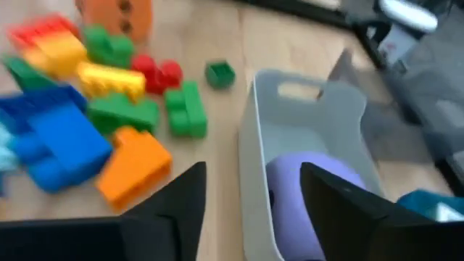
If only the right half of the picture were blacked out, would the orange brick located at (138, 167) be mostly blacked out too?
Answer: No
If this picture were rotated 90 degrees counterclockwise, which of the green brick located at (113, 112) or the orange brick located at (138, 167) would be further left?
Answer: The green brick
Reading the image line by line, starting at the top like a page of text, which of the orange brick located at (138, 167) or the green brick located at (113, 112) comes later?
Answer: The orange brick
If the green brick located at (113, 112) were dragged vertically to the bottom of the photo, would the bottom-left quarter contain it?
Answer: Yes
